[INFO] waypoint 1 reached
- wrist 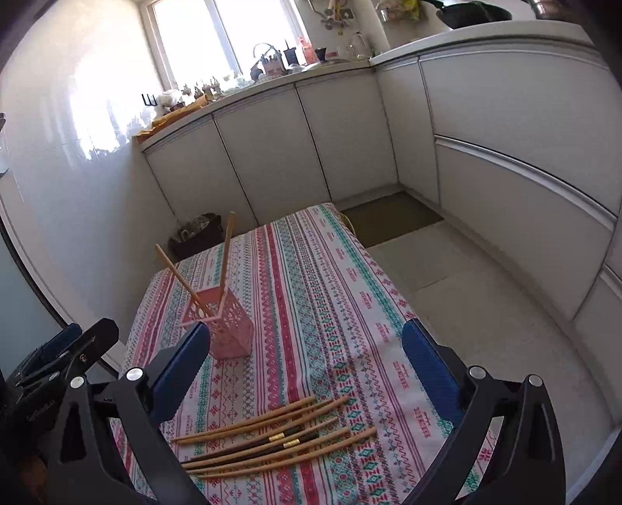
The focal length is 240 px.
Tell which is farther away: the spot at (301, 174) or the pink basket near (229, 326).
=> The spot at (301, 174).
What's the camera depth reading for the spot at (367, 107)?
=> Around 97.0 centimetres.
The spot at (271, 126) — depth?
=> Around 96.9 centimetres.
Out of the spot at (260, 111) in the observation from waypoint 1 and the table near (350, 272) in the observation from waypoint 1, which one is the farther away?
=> The spot at (260, 111) in the observation from waypoint 1.
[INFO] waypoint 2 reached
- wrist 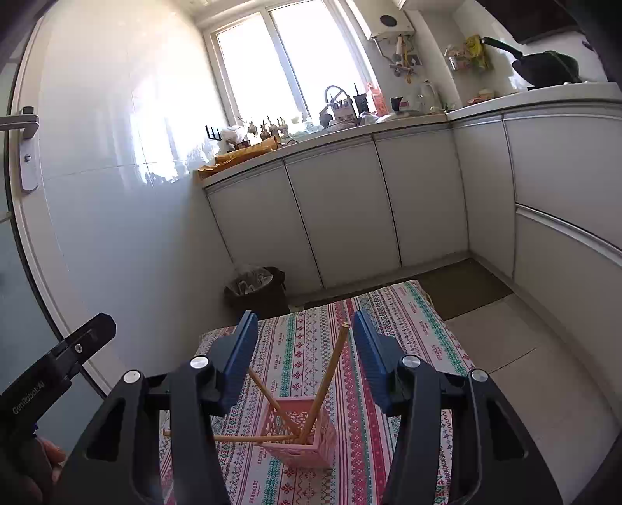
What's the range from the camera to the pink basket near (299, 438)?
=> Around 23.7 centimetres.
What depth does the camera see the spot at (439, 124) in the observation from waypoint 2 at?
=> Around 83.6 centimetres.
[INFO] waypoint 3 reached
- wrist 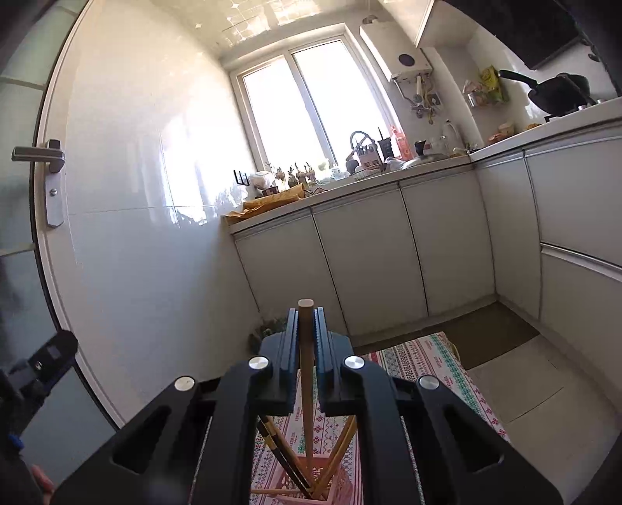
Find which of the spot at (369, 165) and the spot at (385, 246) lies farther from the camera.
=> The spot at (369, 165).
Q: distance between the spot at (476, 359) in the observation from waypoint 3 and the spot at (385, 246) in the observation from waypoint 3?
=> Around 62.0 centimetres.
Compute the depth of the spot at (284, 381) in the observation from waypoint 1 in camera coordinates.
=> Around 29.5 centimetres.
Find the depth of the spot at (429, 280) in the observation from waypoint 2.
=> Around 106.0 centimetres.
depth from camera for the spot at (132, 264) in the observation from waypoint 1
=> Around 69.7 centimetres.
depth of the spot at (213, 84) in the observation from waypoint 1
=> Around 122.8 centimetres.
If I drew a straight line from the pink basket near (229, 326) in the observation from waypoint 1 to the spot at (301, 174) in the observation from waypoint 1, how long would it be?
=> Around 94.9 centimetres.
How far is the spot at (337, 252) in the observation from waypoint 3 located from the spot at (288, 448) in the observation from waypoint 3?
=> Around 85.6 centimetres.
